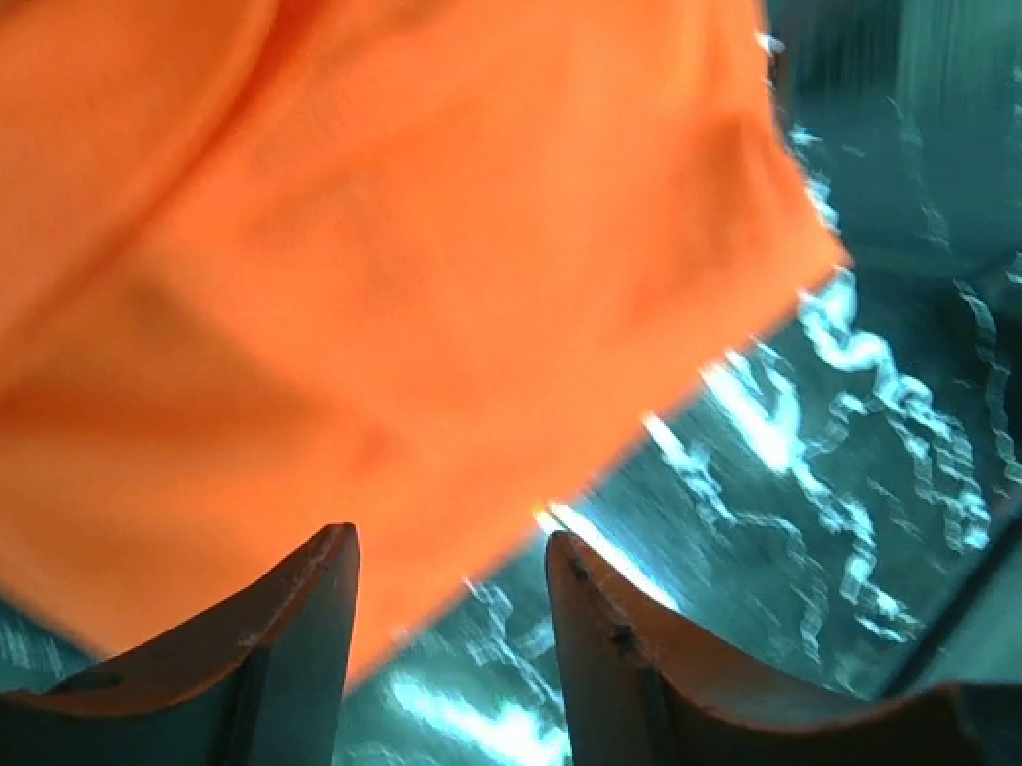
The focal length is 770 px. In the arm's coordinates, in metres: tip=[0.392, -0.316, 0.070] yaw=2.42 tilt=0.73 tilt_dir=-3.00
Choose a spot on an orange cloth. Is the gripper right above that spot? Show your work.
Orange cloth: pixel (219, 264)
Spot straight below the gripper: (374, 488)
Gap right in the picture ≈ -0.031 m
Gap up in the picture ≈ 0.052 m
Picture right, in the arm's axes = (cos(yaw), sin(yaw)) = (cos(2.42), sin(2.42)) = (-0.751, 0.661)
Picture up, in the arm's axes = (-sin(yaw), cos(yaw)) = (-0.661, -0.751)
Move = gap right · picture right + gap up · picture up = -0.031 · (-0.751, 0.661) + 0.052 · (-0.661, -0.751) = (-0.011, -0.060) m
Target = tip + move = (0.392, -0.316) + (-0.011, -0.060) = (0.381, -0.376) m
Distance to move = √((-0.011)² + (-0.060)²) = 0.061 m
Lined up (within 0.02 m)? 0.061 ≥ 0.02, so no
